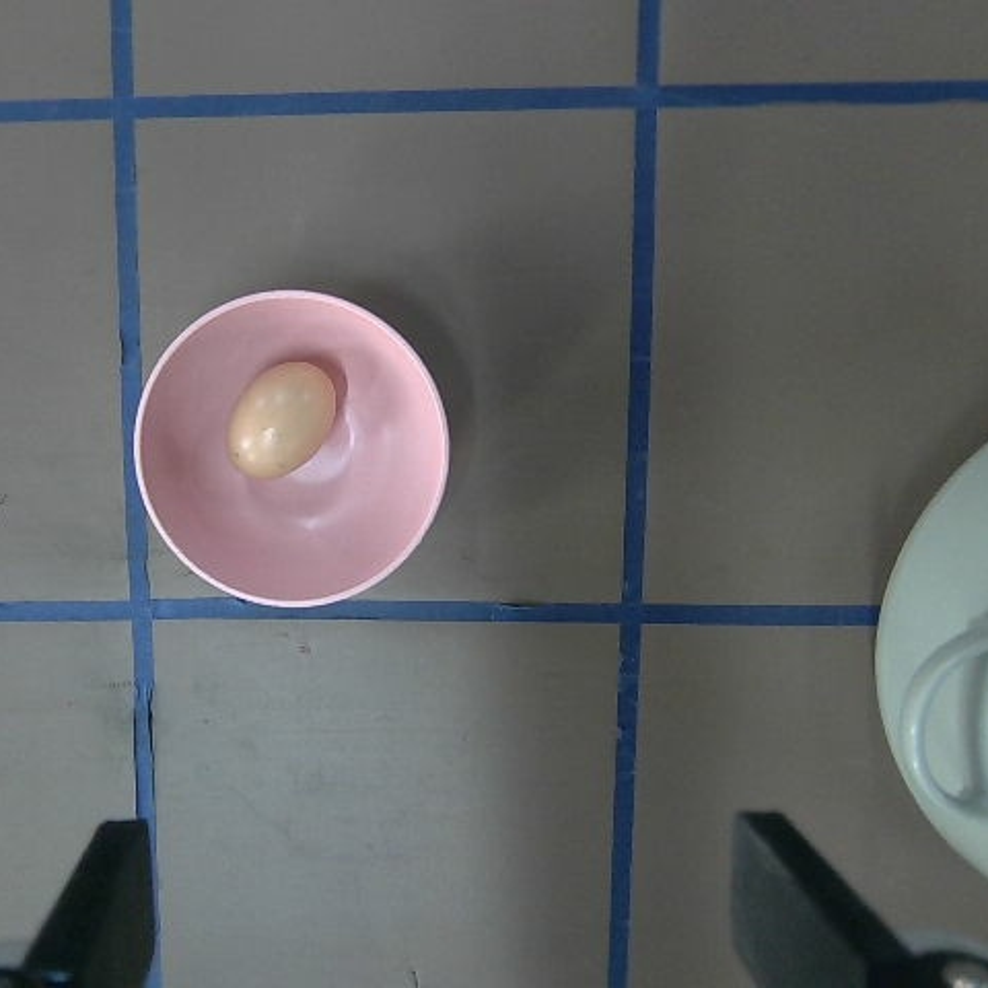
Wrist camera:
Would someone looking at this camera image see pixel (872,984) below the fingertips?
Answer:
Yep
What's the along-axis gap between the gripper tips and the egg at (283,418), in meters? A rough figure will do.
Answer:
0.27 m
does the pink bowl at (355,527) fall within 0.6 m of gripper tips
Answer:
Yep
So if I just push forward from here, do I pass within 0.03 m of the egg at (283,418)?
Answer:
Nope
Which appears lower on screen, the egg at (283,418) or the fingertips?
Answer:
The fingertips
